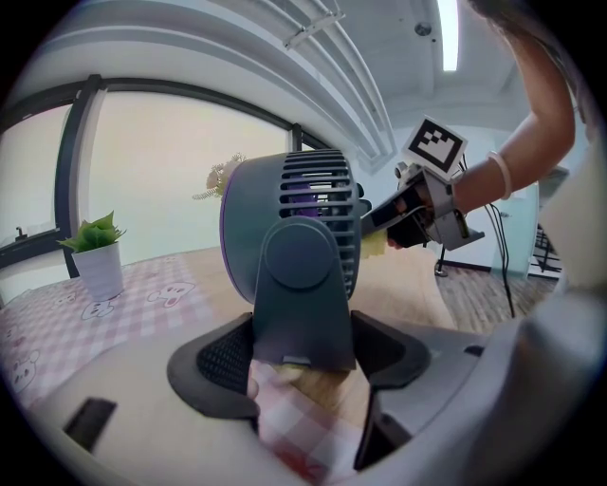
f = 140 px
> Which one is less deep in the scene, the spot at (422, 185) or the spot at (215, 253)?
The spot at (422, 185)
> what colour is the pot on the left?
white
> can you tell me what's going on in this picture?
a gripper is up close to a small fan on a table by some windows, with a potted plant off to the left and someone's arm with another device on the right.
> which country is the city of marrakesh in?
morocco
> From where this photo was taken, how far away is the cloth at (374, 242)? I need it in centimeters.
20.1 cm
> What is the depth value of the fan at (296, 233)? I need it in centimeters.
7.8 cm
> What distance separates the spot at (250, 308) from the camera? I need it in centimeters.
17.8 cm
